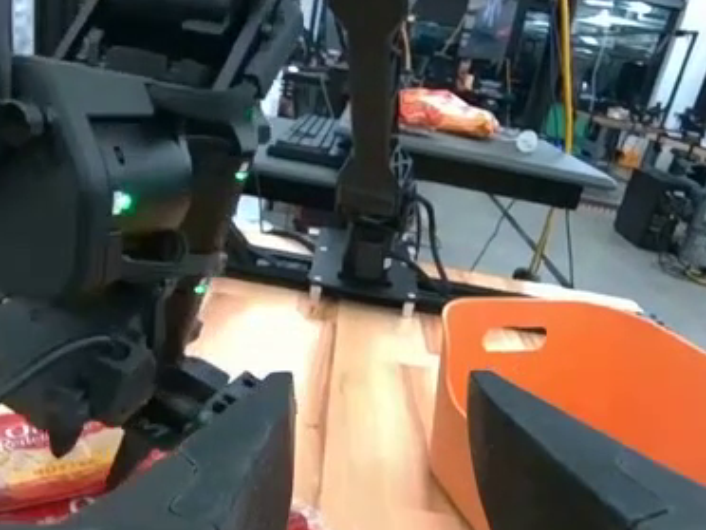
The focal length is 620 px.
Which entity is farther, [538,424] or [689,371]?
[689,371]

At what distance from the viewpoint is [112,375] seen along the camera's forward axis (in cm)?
22.7

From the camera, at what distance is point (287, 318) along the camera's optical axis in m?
0.63

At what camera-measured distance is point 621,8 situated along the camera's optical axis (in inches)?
195.08

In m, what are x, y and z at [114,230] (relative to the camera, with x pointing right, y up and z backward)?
(-0.079, 0.011, -0.199)

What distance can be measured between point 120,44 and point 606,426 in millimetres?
447

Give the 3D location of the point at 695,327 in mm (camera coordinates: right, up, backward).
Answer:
(1719, -318, -3126)

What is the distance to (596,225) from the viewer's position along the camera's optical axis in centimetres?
490.2

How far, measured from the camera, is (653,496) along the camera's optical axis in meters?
0.06

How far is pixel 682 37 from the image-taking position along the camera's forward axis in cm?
491.9

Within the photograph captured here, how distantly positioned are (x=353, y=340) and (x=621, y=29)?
206.41 inches

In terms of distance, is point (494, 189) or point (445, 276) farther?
point (494, 189)

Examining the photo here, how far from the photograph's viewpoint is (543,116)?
1367mm

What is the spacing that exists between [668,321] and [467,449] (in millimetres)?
3148

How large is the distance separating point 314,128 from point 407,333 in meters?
0.68

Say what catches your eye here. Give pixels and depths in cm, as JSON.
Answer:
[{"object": "basket", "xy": [619, 399], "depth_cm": 49.3}]

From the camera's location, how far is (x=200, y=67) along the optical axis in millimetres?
247
